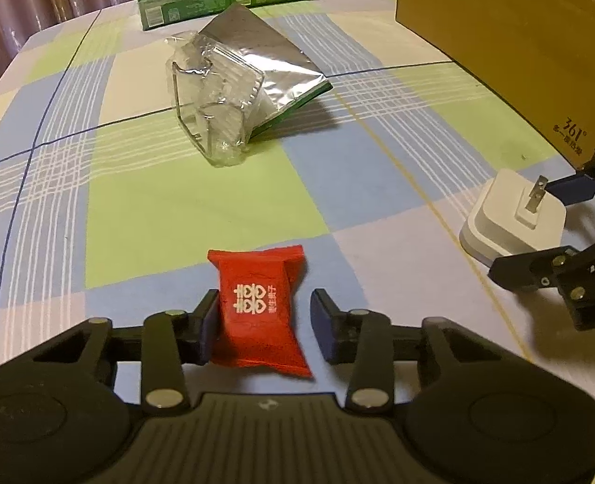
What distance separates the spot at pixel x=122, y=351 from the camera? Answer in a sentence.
The camera is separated from the spot at pixel x=122, y=351 by 8.7 centimeters.

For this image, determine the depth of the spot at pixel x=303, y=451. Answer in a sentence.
In this image, the depth of the spot at pixel x=303, y=451 is roughly 5.2 centimeters.

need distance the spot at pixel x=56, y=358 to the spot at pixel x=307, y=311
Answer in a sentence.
The 3D distance between the spot at pixel x=56, y=358 and the spot at pixel x=307, y=311 comes to 12.0 centimeters.

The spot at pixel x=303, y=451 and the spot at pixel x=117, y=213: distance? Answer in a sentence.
A string stretched from the spot at pixel x=303, y=451 to the spot at pixel x=117, y=213 would measure 20.4 centimeters.

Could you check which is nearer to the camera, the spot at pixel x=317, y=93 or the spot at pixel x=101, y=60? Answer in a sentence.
Checking the spot at pixel x=317, y=93 against the spot at pixel x=101, y=60, the one with less depth is the spot at pixel x=317, y=93.

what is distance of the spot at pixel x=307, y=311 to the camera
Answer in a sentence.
The spot at pixel x=307, y=311 is at a depth of 17.2 centimeters.

